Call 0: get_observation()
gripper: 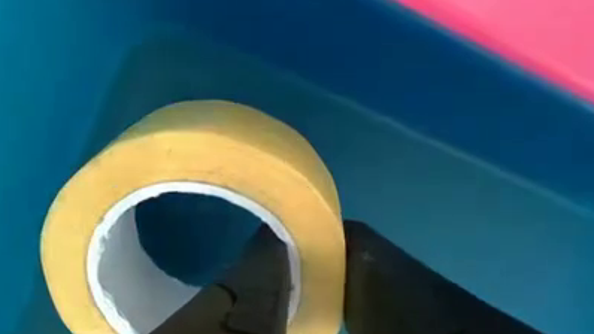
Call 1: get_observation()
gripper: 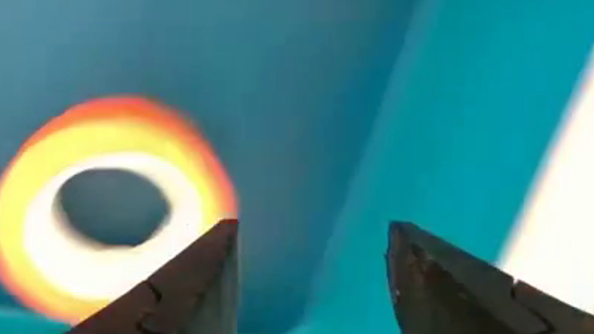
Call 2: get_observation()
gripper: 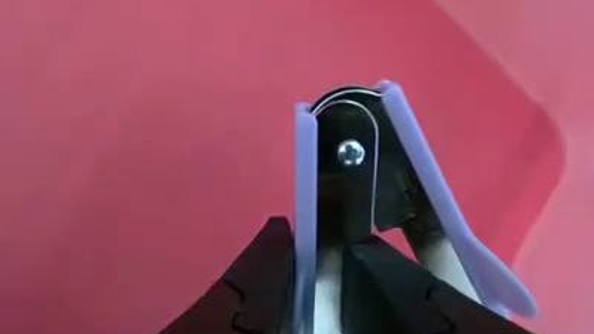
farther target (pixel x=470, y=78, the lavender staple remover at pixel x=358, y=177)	pixel x=470, y=78
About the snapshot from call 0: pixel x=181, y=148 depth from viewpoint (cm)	8.7
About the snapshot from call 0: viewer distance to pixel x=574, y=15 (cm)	15.7
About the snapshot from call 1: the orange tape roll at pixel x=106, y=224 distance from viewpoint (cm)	15.2
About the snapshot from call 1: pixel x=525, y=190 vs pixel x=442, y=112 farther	pixel x=442, y=112
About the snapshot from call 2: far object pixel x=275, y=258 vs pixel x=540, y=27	pixel x=540, y=27
